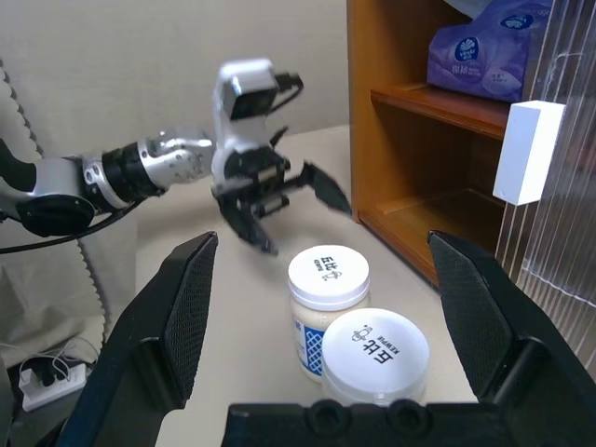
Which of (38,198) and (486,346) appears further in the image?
(38,198)

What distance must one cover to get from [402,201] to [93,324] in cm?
98.7

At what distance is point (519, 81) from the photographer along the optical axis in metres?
0.256

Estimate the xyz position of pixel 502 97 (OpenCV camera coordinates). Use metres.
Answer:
(0.157, -0.093, 0.271)

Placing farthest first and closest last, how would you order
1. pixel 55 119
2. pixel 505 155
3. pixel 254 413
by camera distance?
1. pixel 55 119
2. pixel 505 155
3. pixel 254 413

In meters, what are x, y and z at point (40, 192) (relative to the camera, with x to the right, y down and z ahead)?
(-0.236, -0.028, 0.339)

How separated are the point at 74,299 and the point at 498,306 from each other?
1146 mm

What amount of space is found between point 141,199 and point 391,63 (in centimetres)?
29.7

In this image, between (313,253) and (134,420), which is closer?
(134,420)

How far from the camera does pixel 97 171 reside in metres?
0.368

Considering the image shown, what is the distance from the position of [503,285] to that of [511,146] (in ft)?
0.507

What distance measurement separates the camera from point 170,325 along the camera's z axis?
0.233 ft

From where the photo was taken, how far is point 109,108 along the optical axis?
876 mm

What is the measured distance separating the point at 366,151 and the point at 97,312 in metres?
0.976

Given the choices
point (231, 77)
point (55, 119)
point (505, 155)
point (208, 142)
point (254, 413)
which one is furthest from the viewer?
point (55, 119)

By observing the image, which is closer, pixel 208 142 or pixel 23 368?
pixel 208 142

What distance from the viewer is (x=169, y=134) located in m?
0.380

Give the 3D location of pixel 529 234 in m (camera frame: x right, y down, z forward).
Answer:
(0.149, 0.008, 0.229)

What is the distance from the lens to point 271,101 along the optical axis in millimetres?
296

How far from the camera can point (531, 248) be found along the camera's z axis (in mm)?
230

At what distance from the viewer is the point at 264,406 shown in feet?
0.203

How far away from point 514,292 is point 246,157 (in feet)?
0.864

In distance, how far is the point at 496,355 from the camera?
0.071m
